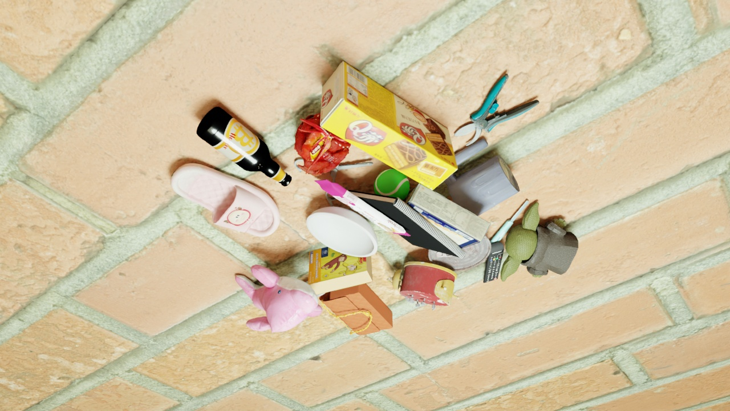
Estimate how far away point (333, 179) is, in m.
0.96
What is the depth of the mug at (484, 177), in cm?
95.5
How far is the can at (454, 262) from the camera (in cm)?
109.7
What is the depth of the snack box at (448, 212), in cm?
96.0
